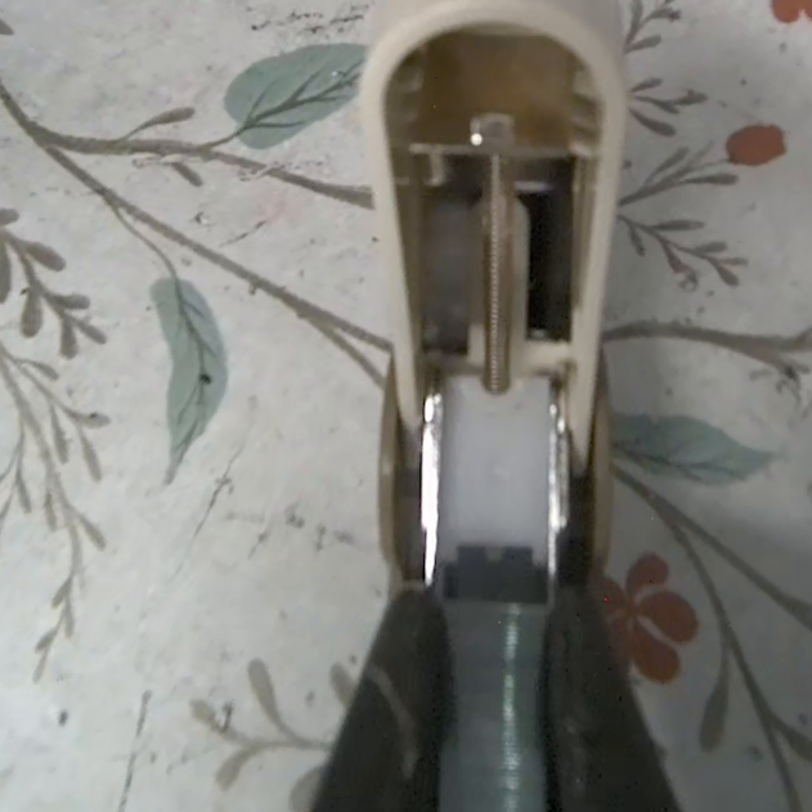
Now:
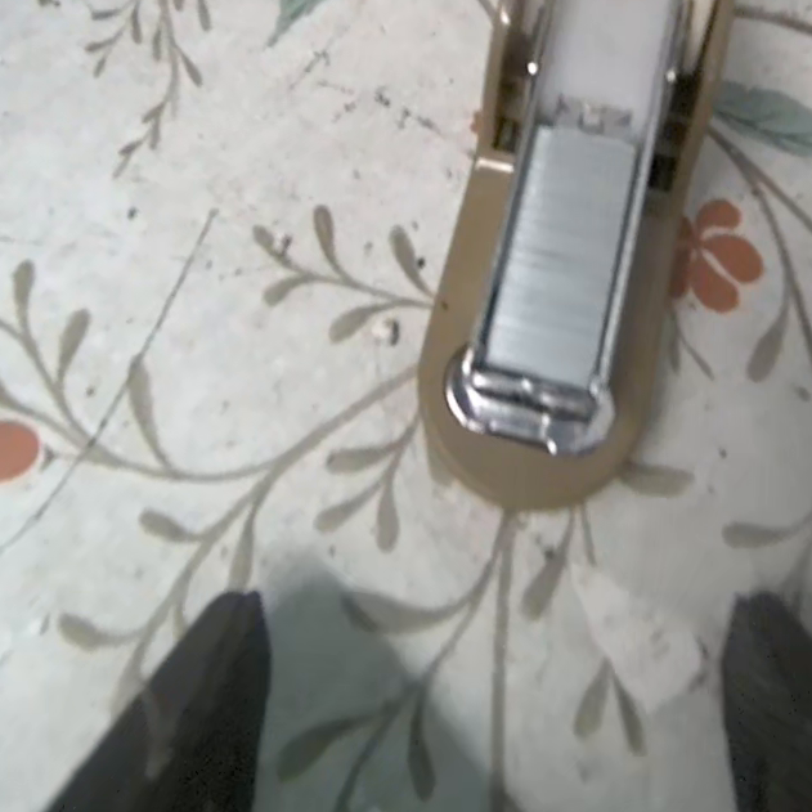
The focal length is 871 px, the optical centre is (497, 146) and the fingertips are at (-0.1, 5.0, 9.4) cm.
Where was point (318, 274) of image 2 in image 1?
[266, 740]
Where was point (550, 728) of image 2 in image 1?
out of view
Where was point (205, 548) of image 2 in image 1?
out of view
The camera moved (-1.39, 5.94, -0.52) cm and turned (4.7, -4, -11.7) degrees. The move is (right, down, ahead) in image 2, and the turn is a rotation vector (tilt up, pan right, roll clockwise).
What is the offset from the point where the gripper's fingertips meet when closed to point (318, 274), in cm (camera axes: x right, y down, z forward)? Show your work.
Same point in image 1: (266, 740)
Lens distortion: small
With the camera's turn undone = (266, 740) rotated by (-4.7, 4, 11.7) degrees = (192, 779)
Parallax in y = 779 − 274 = 505 px
Pixels from centre = 779 − 146 = 633 px
Depth = (focal length × move down − pixels from centre × move ahead) ÷ parallax = (871 × 5.94 − 633 × (-0.52)) ÷ 505 = (5173.74 − (-329.16)) ÷ 505 = 5502.9 ÷ 505 = 10.9 cm
Right of the camera = (x − centre x) × depth ÷ focal length = (318 − 497) × 10.9 ÷ 871 = -2.2 cm
Down from the camera = (y − centre y) × depth ÷ focal length = (274 − 146) × 10.9 ÷ 871 = 1.6 cm
Offset = (right, down, depth) − fingertips = (-2.2, 1.6, 10.9) − (-0.1, 5.0, 9.4) = (-2.1, -3.4, 1.5) cm
Is that point where the fingertips would close? no
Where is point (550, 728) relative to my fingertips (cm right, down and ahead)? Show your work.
Same point in image 1: out of view, so can't triangulate
Estimated depth ≈ 9.6 cm
Right of the camera ≈ 0.6 cm
Down from the camera ≈ 6.0 cm
Offset = (right, down, depth) − fingertips = (0.6, 6.0, 9.6) − (-0.1, 5.0, 9.4) = (0.7, 1.0, 0.2) cm
Is that point where the fingertips would close? yes
